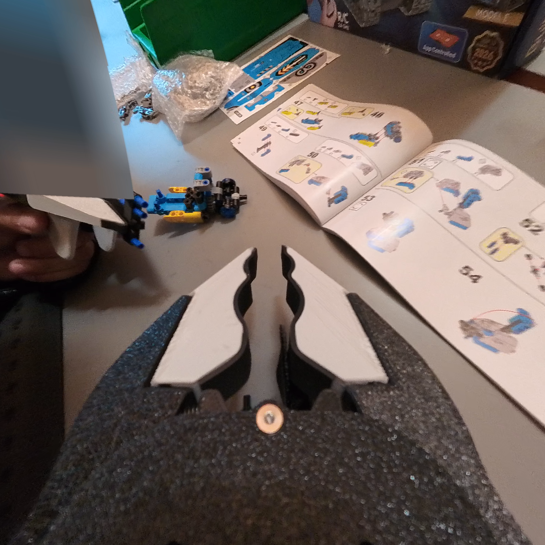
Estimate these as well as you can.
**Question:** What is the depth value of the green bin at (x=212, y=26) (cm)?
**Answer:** approx. 34.5cm

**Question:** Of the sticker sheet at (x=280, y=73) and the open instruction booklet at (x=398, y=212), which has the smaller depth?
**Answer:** the open instruction booklet

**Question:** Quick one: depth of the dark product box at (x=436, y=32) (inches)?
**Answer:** approx. 9.3in

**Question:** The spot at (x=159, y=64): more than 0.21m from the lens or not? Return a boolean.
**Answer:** true

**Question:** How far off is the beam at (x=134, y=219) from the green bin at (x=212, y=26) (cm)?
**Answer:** approx. 38.0cm

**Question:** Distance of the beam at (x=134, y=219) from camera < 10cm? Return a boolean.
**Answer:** false

